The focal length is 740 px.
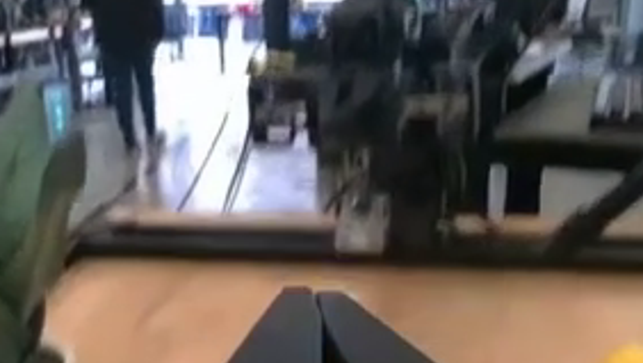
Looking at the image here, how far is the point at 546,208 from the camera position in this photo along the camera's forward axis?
1125 mm

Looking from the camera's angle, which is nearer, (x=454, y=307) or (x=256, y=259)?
(x=454, y=307)

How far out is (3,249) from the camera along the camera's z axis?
1.126ft

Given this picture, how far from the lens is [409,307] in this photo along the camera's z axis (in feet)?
2.198

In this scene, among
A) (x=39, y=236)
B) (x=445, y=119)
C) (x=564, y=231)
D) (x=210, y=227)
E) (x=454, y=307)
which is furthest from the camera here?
(x=210, y=227)

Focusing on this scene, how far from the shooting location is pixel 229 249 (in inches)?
30.60

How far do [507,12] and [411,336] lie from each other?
46.1 cm

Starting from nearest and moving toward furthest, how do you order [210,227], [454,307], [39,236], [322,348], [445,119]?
[322,348]
[39,236]
[445,119]
[454,307]
[210,227]

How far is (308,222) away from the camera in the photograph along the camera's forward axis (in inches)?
33.41

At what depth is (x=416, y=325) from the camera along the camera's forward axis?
63.9 centimetres

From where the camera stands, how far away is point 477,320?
0.645 metres

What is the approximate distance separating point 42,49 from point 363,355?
4738 mm

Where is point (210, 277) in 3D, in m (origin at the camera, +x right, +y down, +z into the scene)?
(-0.113, 0.097, 0.738)

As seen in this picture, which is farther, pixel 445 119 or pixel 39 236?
pixel 445 119

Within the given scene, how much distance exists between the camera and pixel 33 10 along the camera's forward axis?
4.395 metres

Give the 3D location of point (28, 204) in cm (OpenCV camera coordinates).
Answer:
(-14.4, 1.1, 35.1)

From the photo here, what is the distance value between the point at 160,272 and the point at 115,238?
3.57 inches

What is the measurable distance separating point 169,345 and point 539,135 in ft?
2.256

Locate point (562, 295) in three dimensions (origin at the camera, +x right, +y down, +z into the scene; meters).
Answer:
(0.219, 0.106, 0.699)

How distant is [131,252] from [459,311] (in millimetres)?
353

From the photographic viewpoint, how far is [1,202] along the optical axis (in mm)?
348

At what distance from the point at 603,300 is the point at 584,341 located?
9.2 cm

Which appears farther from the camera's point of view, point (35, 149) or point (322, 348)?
point (35, 149)
